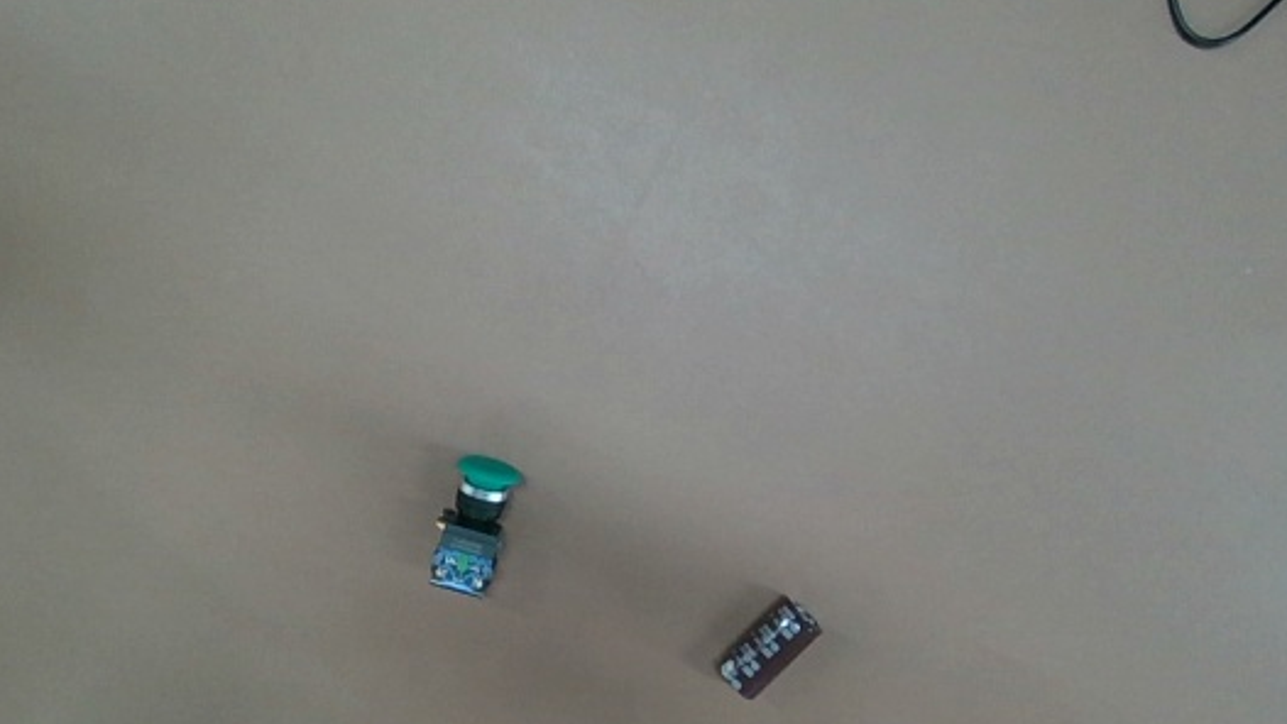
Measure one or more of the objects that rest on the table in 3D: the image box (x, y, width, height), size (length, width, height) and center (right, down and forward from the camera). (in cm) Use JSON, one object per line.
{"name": "metal device with green light", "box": [431, 455, 93, 142], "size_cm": [8.0, 3.8, 3.2], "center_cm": [-10.0, 9.6, 56.1]}
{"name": "black terminal block", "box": [719, 597, 103, 103], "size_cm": [6.4, 2.8, 2.8], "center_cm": [7.5, 17.1, 56.6]}

